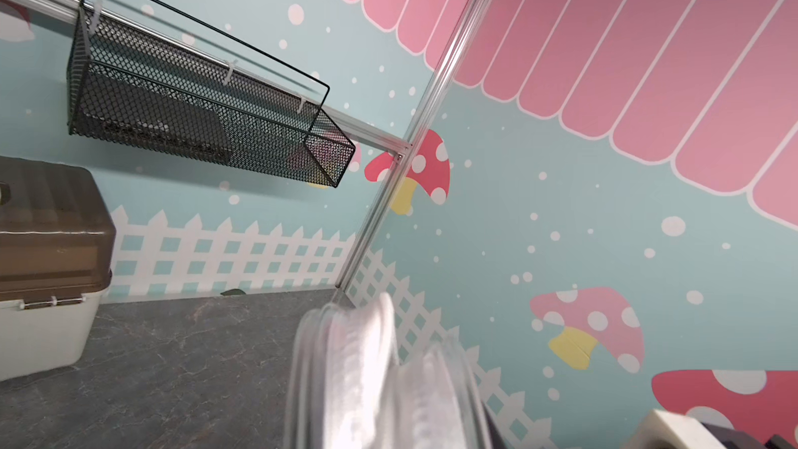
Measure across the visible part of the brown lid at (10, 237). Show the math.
Physical size ≈ 17.5 cm
Edge pixels: (10, 157), (10, 299)
Size in pixels = 299 - 157 = 142 px
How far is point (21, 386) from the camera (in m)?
0.428
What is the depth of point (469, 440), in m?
0.061
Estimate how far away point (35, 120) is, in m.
0.456
